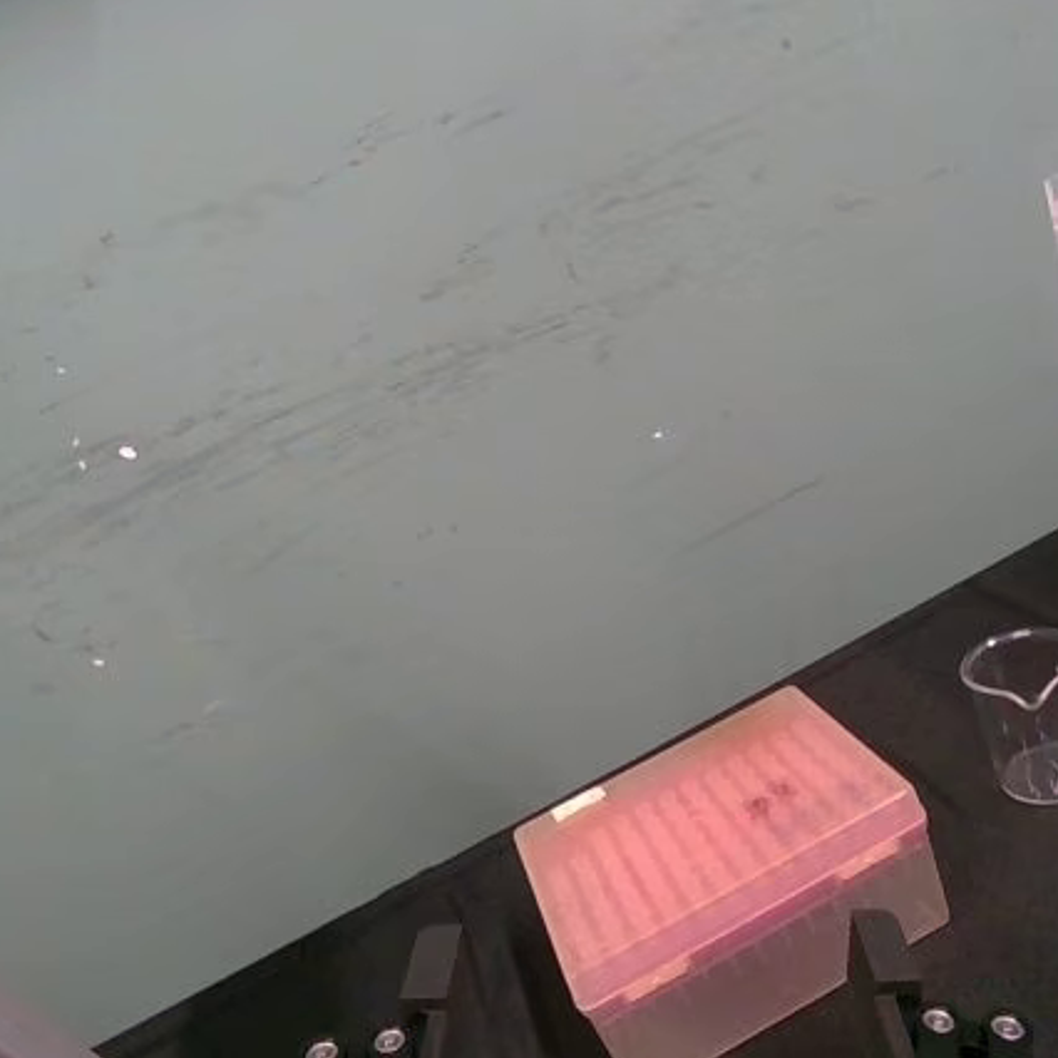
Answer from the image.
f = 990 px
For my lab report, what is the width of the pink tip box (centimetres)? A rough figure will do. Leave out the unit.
11

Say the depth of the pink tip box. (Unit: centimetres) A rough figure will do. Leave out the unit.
29

